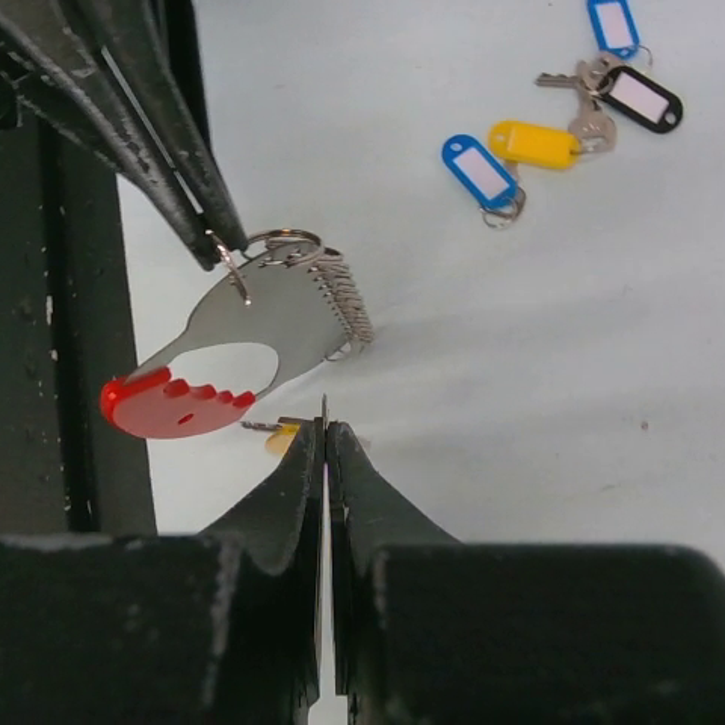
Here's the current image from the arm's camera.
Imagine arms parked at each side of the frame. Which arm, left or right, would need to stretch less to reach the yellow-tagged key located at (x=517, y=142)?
Right

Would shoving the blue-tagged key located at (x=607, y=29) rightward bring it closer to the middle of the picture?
No

